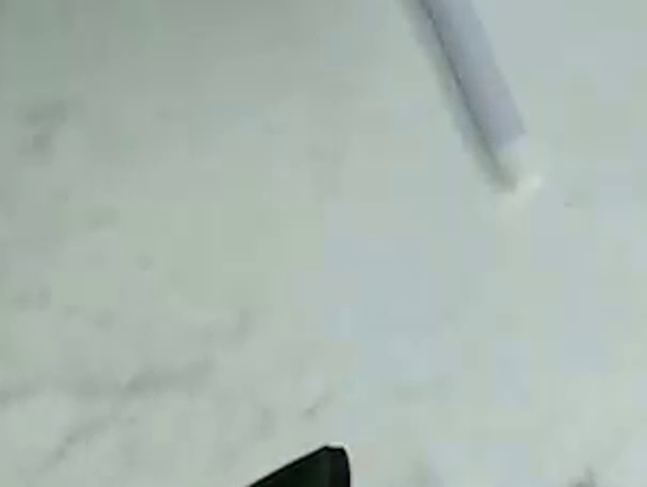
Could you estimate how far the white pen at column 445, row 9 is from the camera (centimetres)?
Roughly 29.9 cm
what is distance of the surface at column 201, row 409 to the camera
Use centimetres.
Roughly 27.5 cm
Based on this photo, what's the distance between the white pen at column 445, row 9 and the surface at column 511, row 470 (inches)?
Roughly 5.7 in
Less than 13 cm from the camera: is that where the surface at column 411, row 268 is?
No
